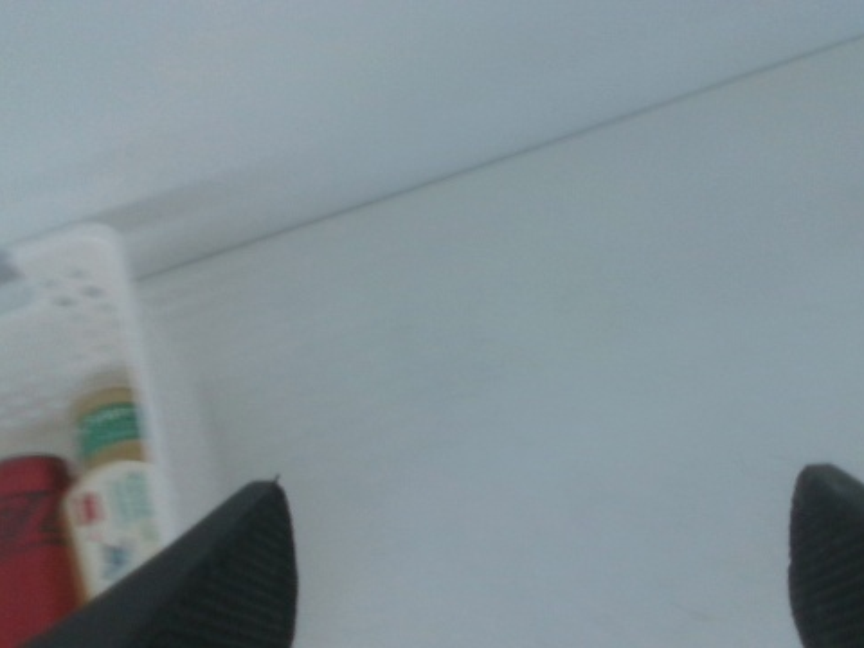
The left/right displacement of the red can at (17,539) relative to the tool tip is 27.2 centimetres to the left.
The approach depth from the fingertips to the red can at (17,539) is about 27.0 centimetres.
